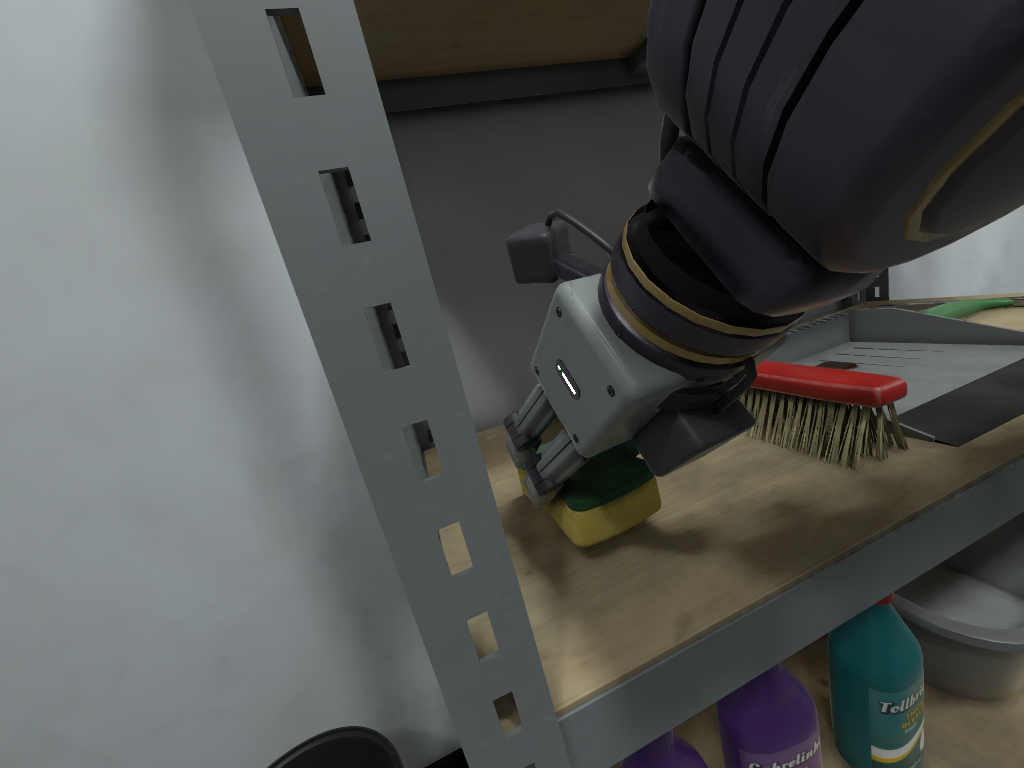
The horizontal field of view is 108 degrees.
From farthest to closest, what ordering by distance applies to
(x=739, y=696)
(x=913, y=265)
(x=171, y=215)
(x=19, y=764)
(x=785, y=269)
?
(x=913, y=265) > (x=19, y=764) > (x=171, y=215) > (x=739, y=696) > (x=785, y=269)

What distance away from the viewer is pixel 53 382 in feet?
1.35

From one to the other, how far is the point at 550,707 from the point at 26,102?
2.274 feet

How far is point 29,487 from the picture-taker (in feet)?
1.37

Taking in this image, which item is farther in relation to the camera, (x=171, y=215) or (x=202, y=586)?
(x=202, y=586)

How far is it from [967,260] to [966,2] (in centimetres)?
127.7

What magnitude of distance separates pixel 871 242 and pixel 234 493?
0.61 metres

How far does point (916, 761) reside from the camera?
0.42 metres

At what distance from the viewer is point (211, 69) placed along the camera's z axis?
41.1 centimetres

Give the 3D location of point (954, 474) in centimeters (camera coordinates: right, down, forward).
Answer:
(27.8, 5.7, 23.2)

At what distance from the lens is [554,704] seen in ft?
0.53

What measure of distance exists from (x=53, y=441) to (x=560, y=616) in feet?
1.93

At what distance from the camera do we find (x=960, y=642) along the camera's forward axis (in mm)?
446

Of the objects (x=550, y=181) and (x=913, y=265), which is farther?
(x=913, y=265)

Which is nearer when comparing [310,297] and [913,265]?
[310,297]

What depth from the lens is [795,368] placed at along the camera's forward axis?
30.6cm

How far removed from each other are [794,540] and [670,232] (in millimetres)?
192

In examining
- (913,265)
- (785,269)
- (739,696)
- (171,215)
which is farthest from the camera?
(913,265)

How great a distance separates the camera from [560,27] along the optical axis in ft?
1.40

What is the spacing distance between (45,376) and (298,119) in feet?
1.83

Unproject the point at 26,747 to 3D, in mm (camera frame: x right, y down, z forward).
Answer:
(-594, 445, 452)

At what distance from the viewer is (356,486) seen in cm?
52.0

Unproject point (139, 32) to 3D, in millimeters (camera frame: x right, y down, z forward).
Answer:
(-394, -371, 390)
